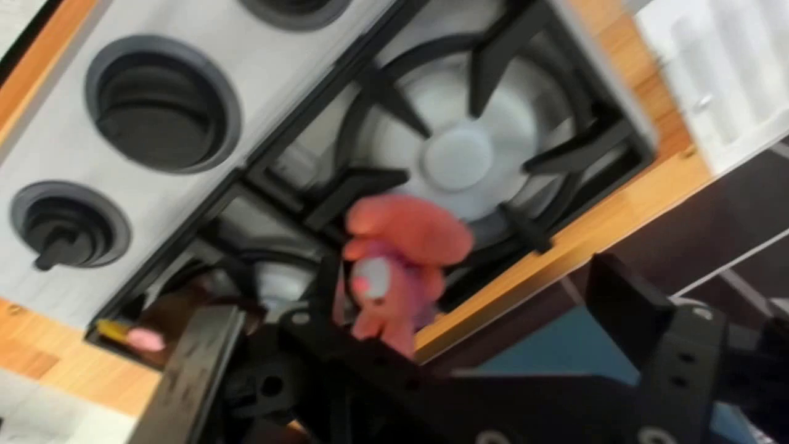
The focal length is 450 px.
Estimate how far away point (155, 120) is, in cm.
17.1
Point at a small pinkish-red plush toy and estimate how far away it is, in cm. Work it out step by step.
Pixel: (412, 239)
Edges: (347, 244), (440, 295)
Apparent size = sqrt((440 - 347)^2 + (295 - 244)^2) = 106 px
Real size ≈ 5.0 cm
Depth = focal length * real size / apparent size = 450 * 5.0 / 106 = 21.2 cm
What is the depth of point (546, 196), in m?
0.21
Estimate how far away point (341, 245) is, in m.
0.22
